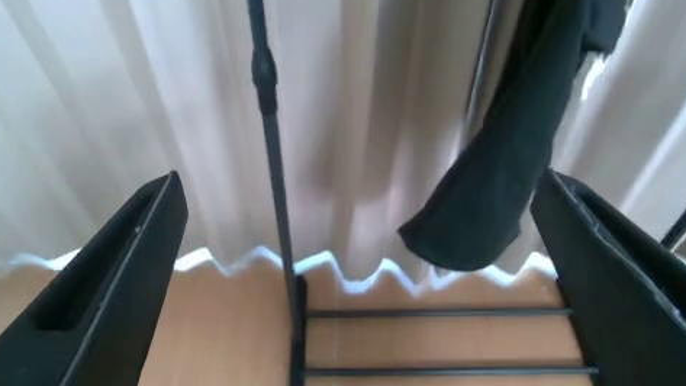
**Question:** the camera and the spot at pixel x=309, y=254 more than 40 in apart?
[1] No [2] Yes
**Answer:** 2

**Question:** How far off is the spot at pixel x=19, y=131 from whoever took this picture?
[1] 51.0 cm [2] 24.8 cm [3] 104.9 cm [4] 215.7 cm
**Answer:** 3

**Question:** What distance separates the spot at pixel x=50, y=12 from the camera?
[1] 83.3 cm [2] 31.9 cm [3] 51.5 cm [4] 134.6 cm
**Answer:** 1

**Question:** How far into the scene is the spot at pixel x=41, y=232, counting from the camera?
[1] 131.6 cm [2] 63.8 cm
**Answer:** 1

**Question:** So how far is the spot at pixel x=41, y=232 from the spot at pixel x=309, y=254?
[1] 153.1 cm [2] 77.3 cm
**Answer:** 2

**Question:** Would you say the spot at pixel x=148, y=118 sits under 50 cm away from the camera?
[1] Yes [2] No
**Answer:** 2

